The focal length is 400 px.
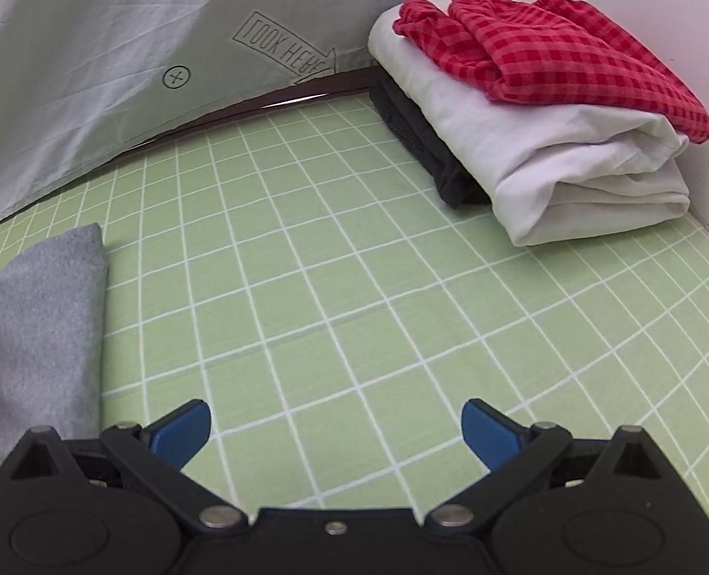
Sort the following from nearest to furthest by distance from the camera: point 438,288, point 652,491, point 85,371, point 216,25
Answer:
point 652,491 < point 85,371 < point 438,288 < point 216,25

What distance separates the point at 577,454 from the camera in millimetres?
75

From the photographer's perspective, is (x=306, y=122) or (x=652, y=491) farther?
(x=306, y=122)

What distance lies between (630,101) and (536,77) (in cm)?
7.3

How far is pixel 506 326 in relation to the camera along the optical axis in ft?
0.730

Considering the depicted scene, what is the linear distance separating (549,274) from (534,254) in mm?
21

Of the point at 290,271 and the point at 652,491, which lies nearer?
the point at 652,491

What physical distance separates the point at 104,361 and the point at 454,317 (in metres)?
0.219

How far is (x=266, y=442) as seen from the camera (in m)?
0.180

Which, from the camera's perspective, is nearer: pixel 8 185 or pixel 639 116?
pixel 639 116

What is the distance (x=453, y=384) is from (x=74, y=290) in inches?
10.06

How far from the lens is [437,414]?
0.617 feet

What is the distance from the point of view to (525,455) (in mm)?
72

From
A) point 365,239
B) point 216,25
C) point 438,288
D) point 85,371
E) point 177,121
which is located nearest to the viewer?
point 85,371

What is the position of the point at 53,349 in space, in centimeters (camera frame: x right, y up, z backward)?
(-19.5, -3.8, -20.1)

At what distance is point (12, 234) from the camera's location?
1.061 feet

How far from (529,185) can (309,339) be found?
0.512 ft

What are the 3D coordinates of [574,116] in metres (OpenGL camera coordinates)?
(0.137, 0.108, -0.203)

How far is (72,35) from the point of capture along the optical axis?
272 mm

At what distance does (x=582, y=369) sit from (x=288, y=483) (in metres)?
0.172

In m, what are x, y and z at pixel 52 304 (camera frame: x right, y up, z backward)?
(-0.214, -0.010, -0.222)

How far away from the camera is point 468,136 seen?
0.243 meters

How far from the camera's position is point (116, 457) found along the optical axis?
0.066 meters
